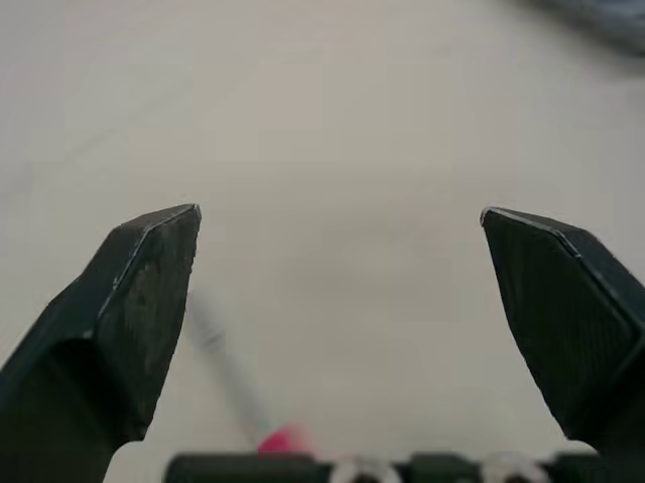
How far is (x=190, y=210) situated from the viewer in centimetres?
9.3

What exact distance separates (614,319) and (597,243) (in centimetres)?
1.7

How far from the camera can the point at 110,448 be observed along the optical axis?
0.210ft

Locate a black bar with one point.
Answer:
(221, 469)

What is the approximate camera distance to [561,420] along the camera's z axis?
0.068 meters

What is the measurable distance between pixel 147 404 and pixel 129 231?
30 millimetres

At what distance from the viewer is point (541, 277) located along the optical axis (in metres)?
0.073

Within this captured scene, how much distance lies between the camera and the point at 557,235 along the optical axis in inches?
2.74

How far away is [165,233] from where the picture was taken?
0.075 m

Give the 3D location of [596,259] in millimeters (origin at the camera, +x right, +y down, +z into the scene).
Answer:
(45, 3, 64)

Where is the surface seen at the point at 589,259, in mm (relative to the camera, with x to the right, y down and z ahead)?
(43, 3, 64)

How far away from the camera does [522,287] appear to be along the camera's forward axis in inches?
3.14

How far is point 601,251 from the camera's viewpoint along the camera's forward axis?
0.066m

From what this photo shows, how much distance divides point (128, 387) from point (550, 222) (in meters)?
0.080
